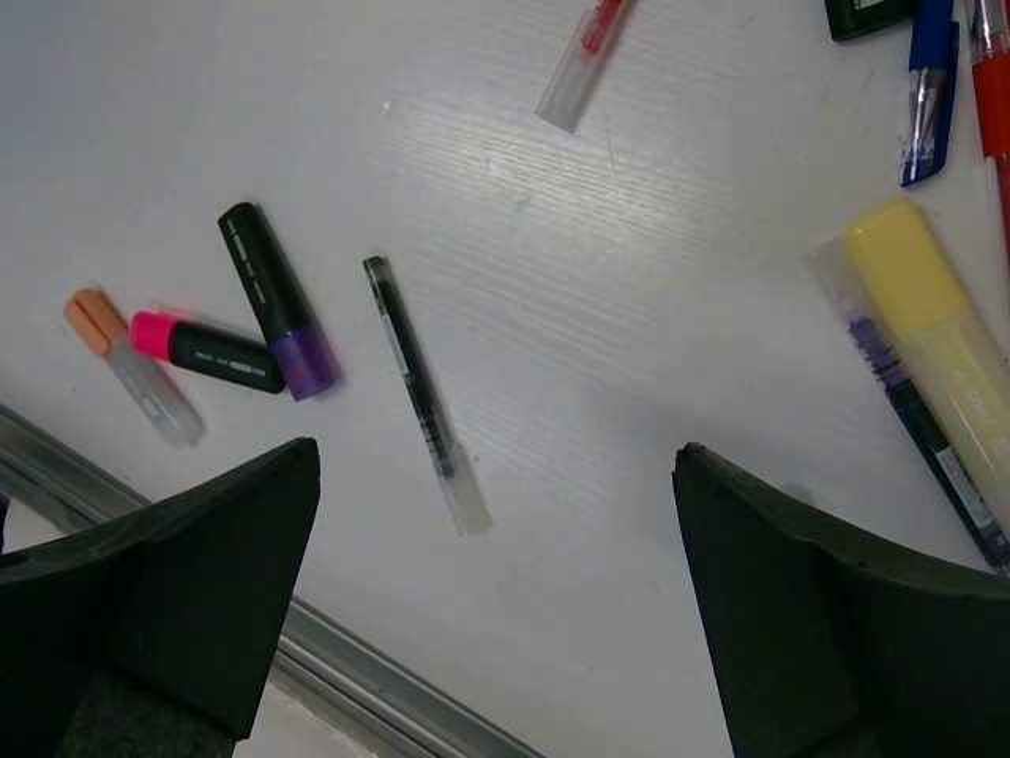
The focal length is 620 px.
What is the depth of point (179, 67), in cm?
32.7
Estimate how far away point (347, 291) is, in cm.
31.0
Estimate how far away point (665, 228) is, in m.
0.243
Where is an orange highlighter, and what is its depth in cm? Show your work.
Location: (92, 316)
Edge pixels: (74, 294), (193, 443)
Apparent size = sqrt((193 - 74)^2 + (443 - 294)^2) = 191 px
Real size: about 11.9 cm
Distance = focal length * real size / apparent size = 620 * 11.9 / 191 = 38.6 cm
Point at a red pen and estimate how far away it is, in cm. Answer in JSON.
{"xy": [576, 75], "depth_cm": 24.6}
